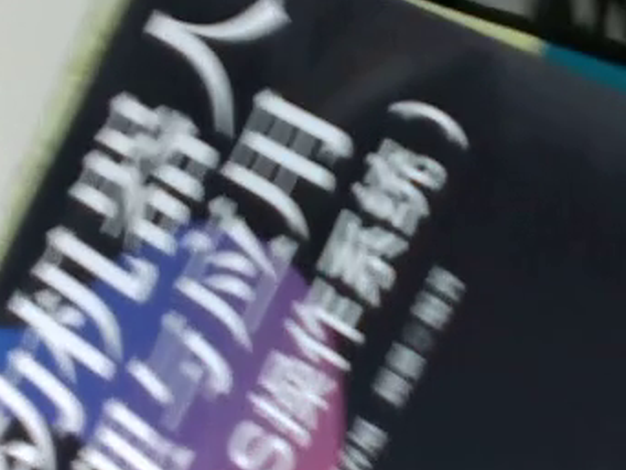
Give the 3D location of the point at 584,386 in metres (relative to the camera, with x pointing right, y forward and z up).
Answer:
(0.047, 0.189, -0.026)

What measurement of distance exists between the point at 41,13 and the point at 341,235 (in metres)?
0.261

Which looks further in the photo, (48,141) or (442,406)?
(48,141)

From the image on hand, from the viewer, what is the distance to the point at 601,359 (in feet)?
0.619

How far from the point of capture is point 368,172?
0.218 meters

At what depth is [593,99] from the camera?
19.9 cm

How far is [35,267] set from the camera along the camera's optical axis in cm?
25.7

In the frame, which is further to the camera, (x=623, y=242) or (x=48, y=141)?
(x=48, y=141)

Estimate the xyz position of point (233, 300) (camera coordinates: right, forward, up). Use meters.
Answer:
(-0.016, 0.228, -0.014)

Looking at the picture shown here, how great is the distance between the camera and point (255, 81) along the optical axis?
0.768ft

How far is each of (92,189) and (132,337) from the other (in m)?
0.036

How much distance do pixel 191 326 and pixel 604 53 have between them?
4.92 inches

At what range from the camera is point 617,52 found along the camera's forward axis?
11.12 inches

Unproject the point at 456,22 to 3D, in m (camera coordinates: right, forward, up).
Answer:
(0.028, 0.215, 0.041)

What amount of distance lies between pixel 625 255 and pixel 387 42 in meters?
0.064

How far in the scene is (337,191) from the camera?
221 millimetres

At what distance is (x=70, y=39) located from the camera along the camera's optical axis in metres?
0.429

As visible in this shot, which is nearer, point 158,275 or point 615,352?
point 615,352

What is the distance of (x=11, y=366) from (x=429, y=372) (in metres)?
0.104

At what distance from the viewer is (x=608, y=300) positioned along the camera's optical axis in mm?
190

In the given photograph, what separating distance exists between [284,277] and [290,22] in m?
0.053
